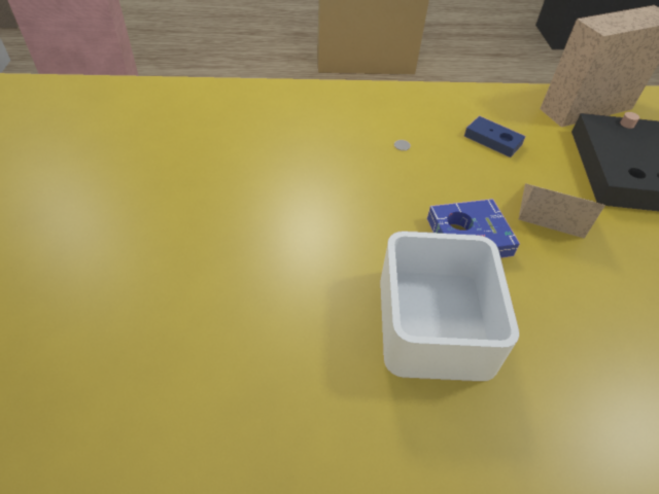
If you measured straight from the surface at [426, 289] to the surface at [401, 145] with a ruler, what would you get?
8.1 inches
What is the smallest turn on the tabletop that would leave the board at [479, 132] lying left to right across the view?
39 degrees
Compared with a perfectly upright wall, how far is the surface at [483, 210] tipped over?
90 degrees
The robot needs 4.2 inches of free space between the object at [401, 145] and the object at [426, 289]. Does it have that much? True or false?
true
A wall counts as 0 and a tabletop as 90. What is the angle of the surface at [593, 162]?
2 degrees
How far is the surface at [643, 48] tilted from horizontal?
90 degrees
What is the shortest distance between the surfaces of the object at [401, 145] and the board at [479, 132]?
2.8 inches
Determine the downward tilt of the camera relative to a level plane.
49 degrees
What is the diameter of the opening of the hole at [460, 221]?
1.0 inches
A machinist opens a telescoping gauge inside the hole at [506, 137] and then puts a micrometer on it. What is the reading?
0.6 inches
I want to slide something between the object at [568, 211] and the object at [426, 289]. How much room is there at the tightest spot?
3.8 inches
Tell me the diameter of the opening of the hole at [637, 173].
0.7 inches
